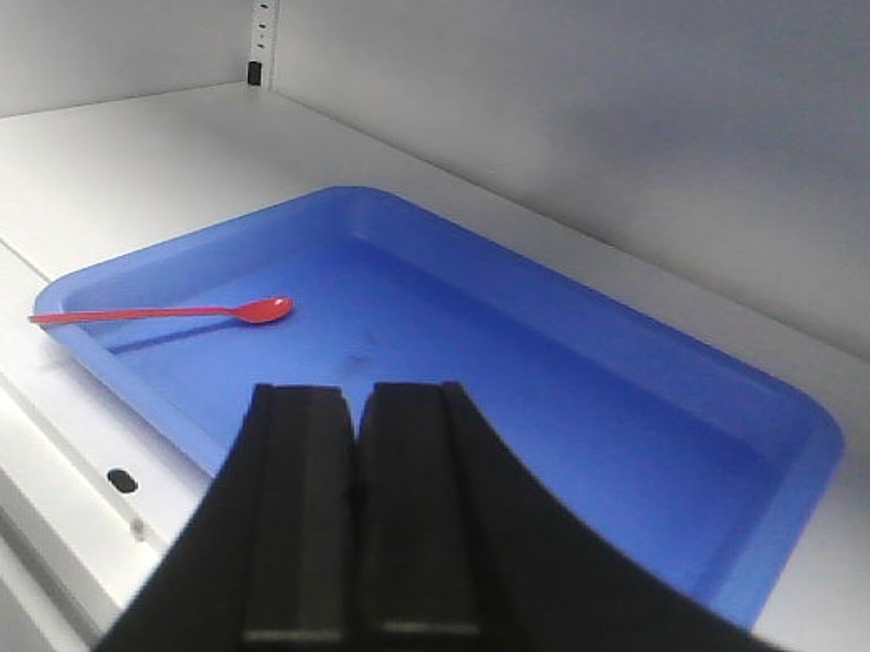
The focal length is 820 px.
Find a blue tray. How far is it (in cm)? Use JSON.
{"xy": [694, 459], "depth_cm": 40.0}
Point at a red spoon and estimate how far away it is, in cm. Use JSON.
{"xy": [268, 310], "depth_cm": 45.1}
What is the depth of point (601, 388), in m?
0.441
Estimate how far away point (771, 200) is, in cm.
53.7
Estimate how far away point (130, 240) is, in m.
0.521
